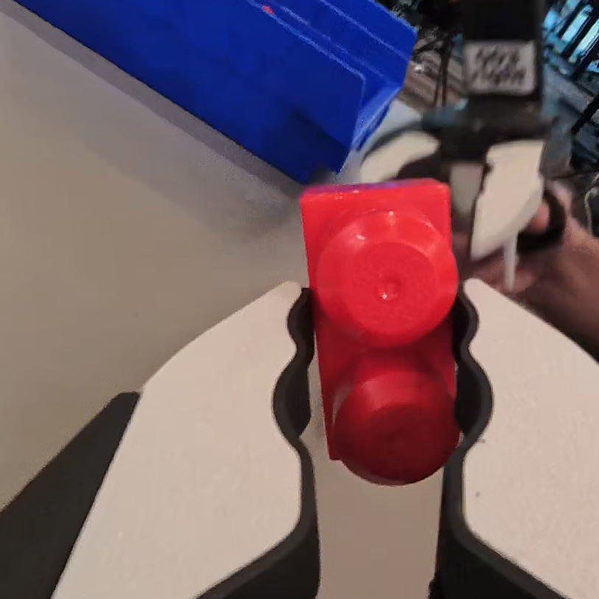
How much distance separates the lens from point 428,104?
3.132 metres

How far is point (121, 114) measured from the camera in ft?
1.457

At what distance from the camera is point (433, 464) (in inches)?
4.42

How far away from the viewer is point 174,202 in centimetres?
39.8

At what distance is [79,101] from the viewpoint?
0.434m

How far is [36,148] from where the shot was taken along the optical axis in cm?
37.9

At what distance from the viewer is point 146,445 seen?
0.086 meters

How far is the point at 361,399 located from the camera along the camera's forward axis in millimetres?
109

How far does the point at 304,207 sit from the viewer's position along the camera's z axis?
120 millimetres

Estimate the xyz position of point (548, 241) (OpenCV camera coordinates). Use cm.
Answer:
(15.9, -3.6, 35.2)
